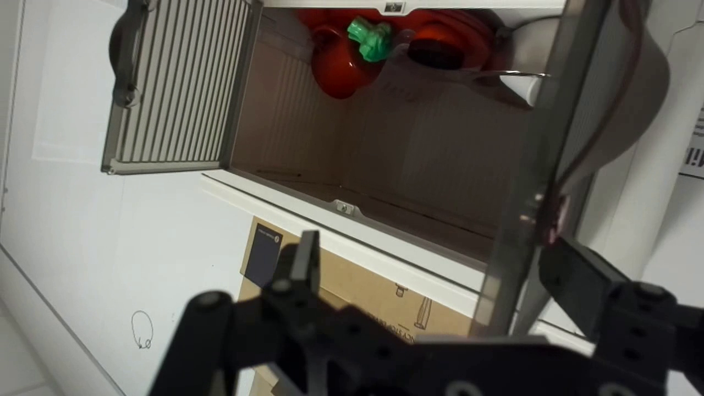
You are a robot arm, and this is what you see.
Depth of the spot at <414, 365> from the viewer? The spot at <414, 365> has a depth from the camera of 7.8 centimeters.
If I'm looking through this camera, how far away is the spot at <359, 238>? From the lens, the spot at <359, 238> is about 37.8 centimeters away.
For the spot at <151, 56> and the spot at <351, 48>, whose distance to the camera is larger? When the spot at <151, 56> and the spot at <351, 48> are compared by camera distance, the farther is the spot at <351, 48>.
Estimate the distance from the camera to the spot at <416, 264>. The range from the camera to the spot at <416, 264> is 35.7 centimeters.
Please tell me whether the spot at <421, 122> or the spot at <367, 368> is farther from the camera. Of the pair the spot at <421, 122> and the spot at <367, 368>, the one farther out is the spot at <421, 122>.
